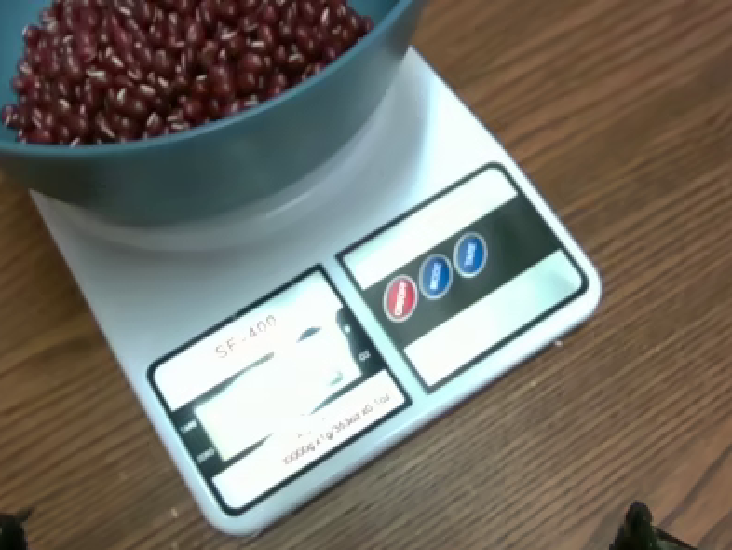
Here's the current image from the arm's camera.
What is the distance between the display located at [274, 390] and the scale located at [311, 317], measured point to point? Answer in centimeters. 2.7 cm
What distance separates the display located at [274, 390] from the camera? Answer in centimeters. 19.4 cm
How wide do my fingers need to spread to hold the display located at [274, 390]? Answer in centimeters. 6.7 cm
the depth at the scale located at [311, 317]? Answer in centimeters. 20.0 cm
